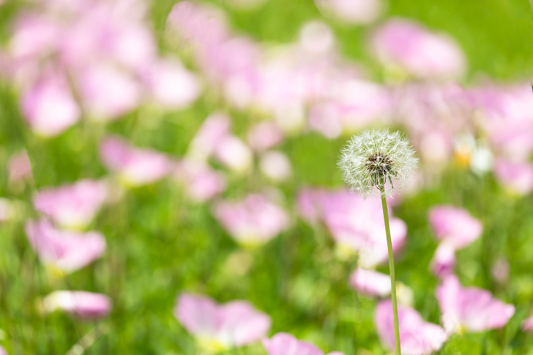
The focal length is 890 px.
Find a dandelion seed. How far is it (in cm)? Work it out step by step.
Pixel: (378, 162)
Edge pixels: (340, 168), (417, 158)
Size in pixels = sqrt((417 - 340)**2 + (168 - 158)**2) = 78 px
Physical size ~ 4.5 cm
Distance = focal length * physical size / size in pixels = 890 * 4.5 / 78 = 51.3 cm
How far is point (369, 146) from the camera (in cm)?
52.1
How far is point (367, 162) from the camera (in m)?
0.51
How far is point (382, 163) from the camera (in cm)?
50.5
